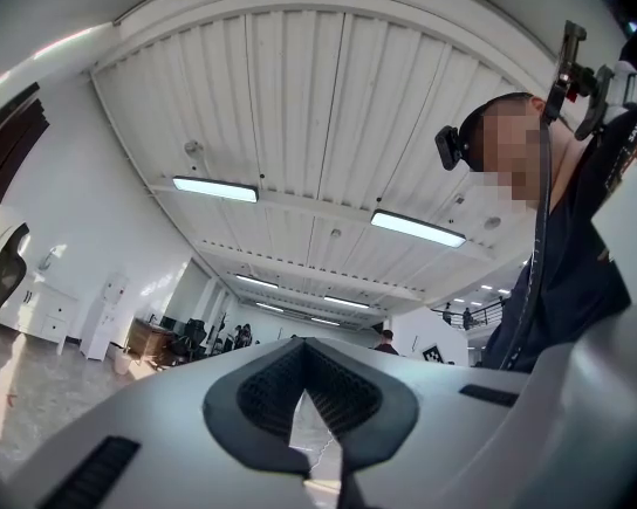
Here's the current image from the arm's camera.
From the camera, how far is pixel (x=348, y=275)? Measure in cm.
Approximately 386.7 cm
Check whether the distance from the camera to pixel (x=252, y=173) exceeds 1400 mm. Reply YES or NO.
YES
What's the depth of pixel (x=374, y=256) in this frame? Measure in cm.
Approximately 307.5 cm
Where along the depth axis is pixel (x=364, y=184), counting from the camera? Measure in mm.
Approximately 1888 mm
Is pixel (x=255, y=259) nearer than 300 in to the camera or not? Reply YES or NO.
YES
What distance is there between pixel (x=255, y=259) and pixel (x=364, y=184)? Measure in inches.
Approximately 114.7 in
